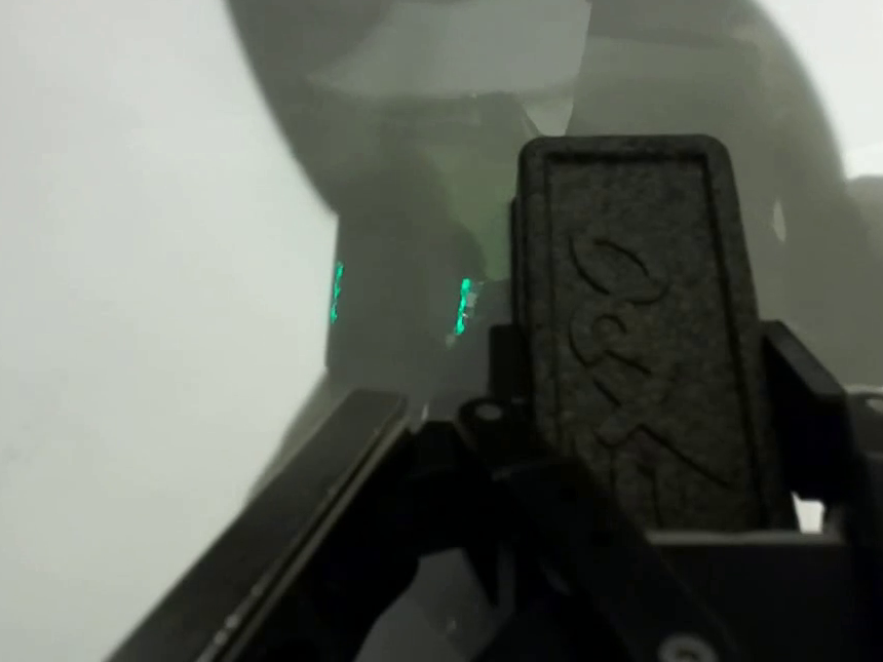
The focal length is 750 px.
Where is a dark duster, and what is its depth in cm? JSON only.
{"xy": [636, 262], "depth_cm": 16.3}
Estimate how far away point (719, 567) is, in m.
0.091
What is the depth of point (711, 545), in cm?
9.6
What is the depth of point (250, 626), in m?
0.079
